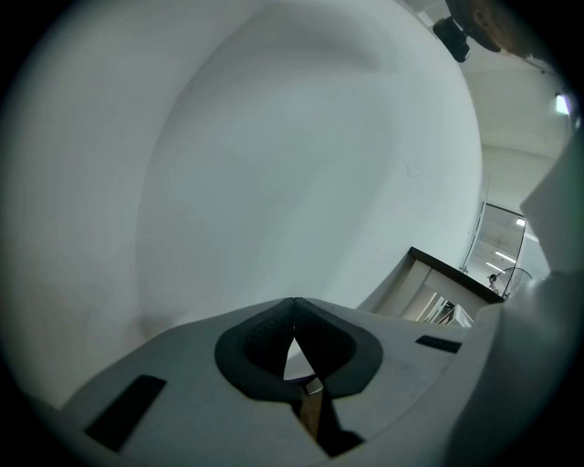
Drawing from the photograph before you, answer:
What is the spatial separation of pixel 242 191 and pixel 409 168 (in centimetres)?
33.0

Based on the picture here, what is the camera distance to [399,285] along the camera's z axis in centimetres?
35.6

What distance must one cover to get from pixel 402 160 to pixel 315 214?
22.5 centimetres

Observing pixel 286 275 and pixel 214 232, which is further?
pixel 286 275

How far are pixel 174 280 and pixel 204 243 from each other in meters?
0.077

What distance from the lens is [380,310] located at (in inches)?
15.01

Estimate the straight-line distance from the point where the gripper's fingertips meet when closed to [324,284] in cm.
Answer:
14.3

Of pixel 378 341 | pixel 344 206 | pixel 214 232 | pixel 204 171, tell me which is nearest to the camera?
pixel 378 341

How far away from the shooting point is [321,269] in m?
0.225

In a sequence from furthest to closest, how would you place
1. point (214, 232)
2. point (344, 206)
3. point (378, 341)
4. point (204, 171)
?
point (344, 206) > point (214, 232) > point (204, 171) > point (378, 341)

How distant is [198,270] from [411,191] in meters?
0.434

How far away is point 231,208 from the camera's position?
0.495ft

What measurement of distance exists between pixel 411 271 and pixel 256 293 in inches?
17.44

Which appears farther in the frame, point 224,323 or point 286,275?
point 286,275

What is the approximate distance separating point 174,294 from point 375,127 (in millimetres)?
402

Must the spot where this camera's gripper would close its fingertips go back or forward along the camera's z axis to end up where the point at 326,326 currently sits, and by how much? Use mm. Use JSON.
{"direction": "back", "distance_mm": 41}

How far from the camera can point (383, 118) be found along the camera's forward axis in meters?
0.168

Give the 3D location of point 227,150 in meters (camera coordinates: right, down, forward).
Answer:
(-0.072, -0.090, 0.129)

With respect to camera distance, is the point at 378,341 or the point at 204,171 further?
the point at 204,171

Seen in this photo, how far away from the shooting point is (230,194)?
0.146 m

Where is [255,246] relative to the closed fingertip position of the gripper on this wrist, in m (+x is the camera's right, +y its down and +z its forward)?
(-0.057, -0.034, 0.066)

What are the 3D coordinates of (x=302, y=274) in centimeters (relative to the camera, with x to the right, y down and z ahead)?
(1.4, 6.8, 21.4)

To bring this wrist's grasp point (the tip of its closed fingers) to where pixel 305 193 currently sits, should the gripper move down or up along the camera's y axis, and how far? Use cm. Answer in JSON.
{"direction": "up", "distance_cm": 10.3}

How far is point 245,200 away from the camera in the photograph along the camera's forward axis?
0.504ft

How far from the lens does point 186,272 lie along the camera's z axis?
0.154 m

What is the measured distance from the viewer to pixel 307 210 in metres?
0.182

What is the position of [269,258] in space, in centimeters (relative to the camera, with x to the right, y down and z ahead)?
(-3.3, 3.7, 18.7)
